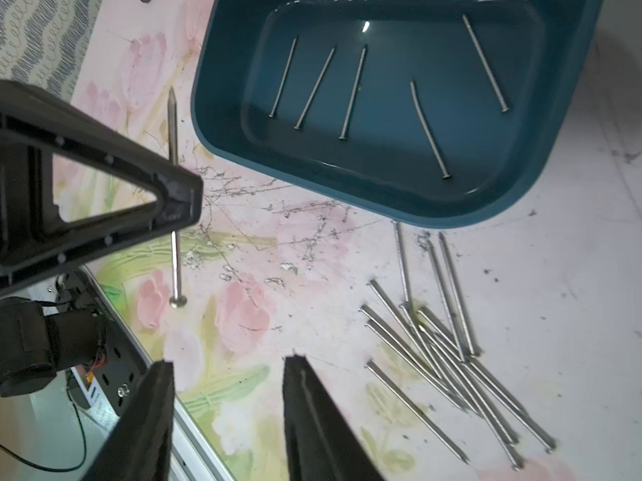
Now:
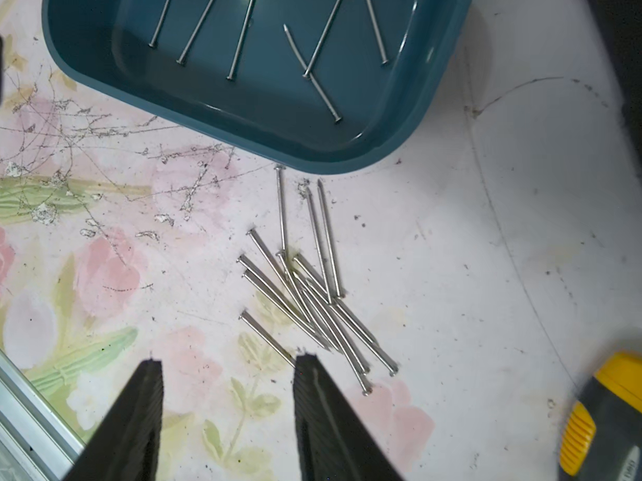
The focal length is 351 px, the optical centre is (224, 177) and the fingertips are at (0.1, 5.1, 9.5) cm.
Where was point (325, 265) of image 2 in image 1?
[454, 320]
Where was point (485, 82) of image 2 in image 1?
[638, 122]
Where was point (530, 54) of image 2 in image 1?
out of view
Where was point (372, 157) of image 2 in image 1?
[493, 209]
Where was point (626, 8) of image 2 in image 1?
out of view
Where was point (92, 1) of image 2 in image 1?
[224, 89]
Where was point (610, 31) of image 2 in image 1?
out of view
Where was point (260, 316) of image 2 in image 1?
[387, 368]
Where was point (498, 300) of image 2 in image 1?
out of view
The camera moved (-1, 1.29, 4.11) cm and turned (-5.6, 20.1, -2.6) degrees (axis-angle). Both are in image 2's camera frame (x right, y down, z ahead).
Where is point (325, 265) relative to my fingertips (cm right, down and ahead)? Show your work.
Same point in image 1: (454, 320)
Lens distortion: small
Corrected for the turn = (454, 320) rotated by (5.6, -20.1, 2.6) degrees = (297, 271)
Shift in x = 297 - 325 = -28 px
Pixels from centre = 297 - 224 = 73 px
Depth = (focal length × move right - pixels from centre × move ahead) / shift = (351 × (-1) - 73 × 4.11) / (-28) = (-351 - 300.03) / (-28) = -651.03 / (-28) = 23.3 cm
Right of the camera ≈ 6.7 cm
Down from the camera ≈ 5.4 cm
From the fingertips = (right, down, depth) - fingertips = (6.7, 5.4, 23.3) - (0.1, 5.1, 9.5) = (6.6, 0.3, 13.8) cm
Between the fingers? no
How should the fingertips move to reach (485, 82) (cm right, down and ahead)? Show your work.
Same point in image 1: (638, 122)
Lens distortion: small
Corrected for the turn = (638, 122) rotated by (5.6, -20.1, 2.6) degrees = (429, 117)
Shift in x = 429 - 485 = -56 px
Pixels from centre = 429 - 224 = 205 px
Depth = (focal length × move right - pixels from centre × move ahead) / shift = (351 × (-1) - 205 × 4.11) / (-56) = (-351 - 842.55) / (-56) = -1193.55 / (-56) = 21.3 cm
Right of the camera ≈ 15.8 cm
Down from the camera ≈ -5.3 cm
From the fingertips = (right, down, depth) - fingertips = (15.8, -5.3, 21.3) - (0.1, 5.1, 9.5) = (15.7, -10.4, 11.8) cm
Between the fingers? no
